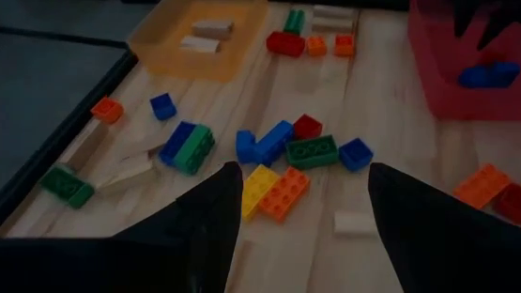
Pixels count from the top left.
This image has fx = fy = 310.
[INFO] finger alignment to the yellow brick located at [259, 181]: Left 3.8 centimetres, down 13.5 centimetres.
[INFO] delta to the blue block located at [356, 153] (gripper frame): Right 8.3 centimetres, down 10.8 centimetres, forward 25.5 centimetres.
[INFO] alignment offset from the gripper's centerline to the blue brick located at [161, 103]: Left 19.4 centimetres, down 7.0 centimetres.
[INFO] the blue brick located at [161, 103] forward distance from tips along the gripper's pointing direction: 35.0 centimetres.
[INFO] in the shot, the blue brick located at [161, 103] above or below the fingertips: Above.
